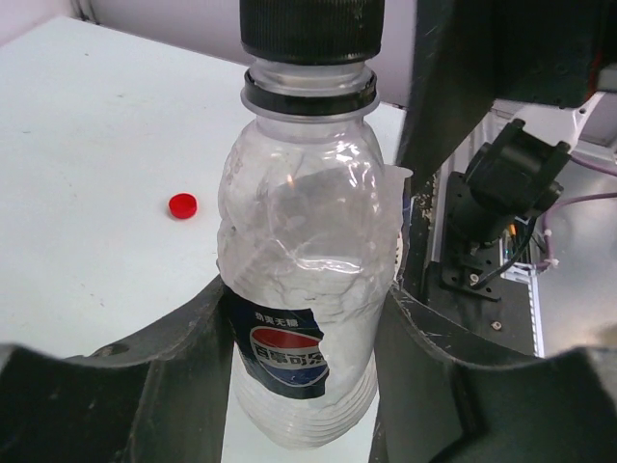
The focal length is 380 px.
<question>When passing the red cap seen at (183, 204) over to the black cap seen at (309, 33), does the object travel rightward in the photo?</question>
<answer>yes</answer>
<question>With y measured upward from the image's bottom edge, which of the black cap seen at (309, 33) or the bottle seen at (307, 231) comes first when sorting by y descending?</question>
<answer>the black cap</answer>
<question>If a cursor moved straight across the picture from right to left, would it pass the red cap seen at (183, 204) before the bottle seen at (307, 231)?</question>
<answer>no</answer>
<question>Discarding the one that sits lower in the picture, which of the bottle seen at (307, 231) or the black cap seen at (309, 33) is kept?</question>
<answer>the black cap</answer>
